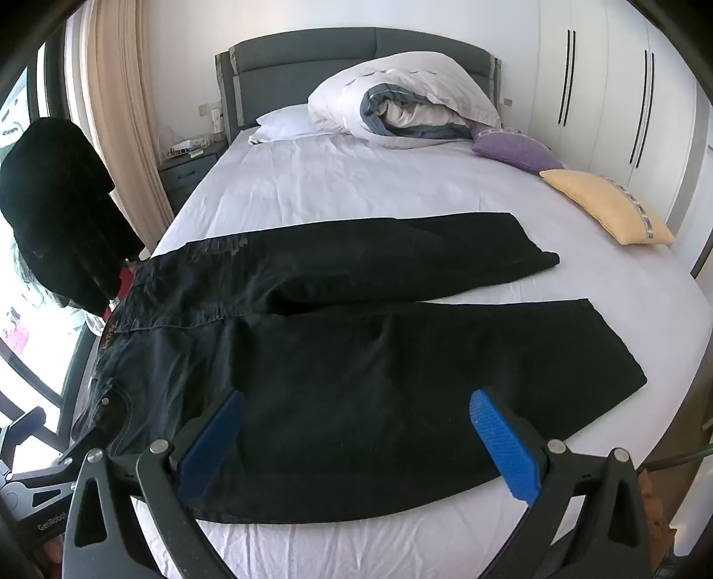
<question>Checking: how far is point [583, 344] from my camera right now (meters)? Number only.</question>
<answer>0.277</answer>
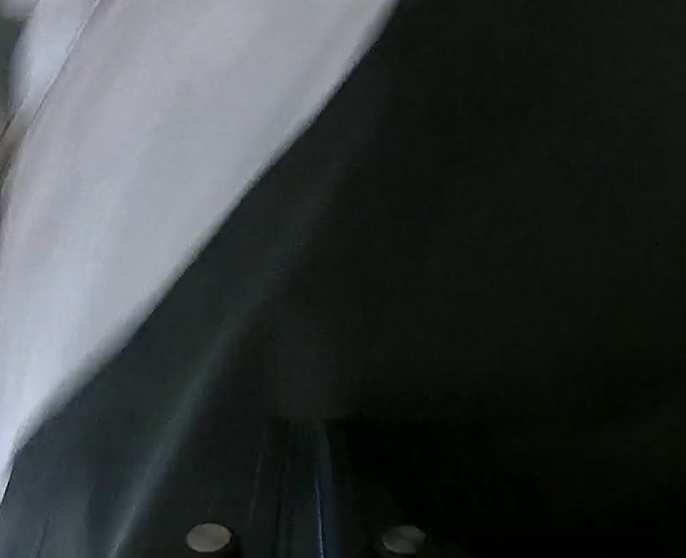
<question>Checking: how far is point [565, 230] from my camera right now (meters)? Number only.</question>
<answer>0.125</answer>
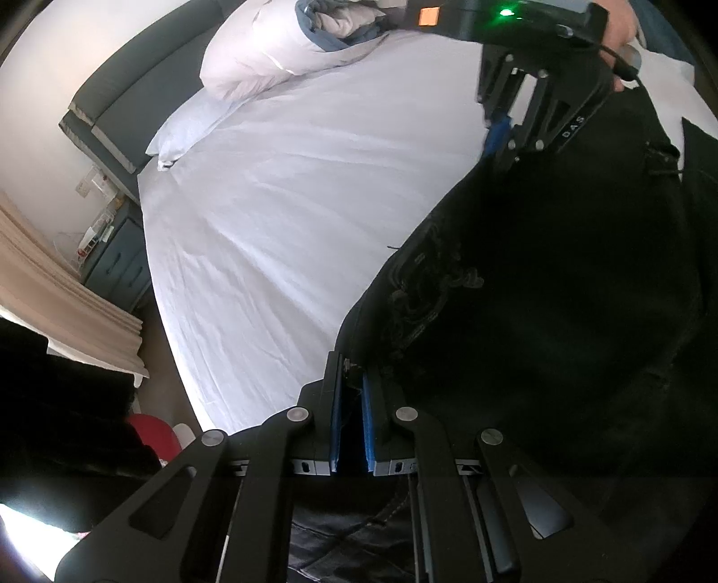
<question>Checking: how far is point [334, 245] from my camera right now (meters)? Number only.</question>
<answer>0.268</answer>
